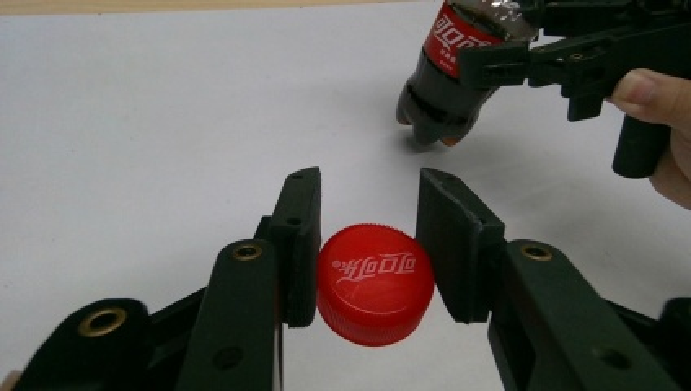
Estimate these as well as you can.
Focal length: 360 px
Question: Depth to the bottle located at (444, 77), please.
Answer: Estimated at 239mm.

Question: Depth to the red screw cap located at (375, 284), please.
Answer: Estimated at 88mm.

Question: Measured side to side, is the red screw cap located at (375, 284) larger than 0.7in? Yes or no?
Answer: Yes

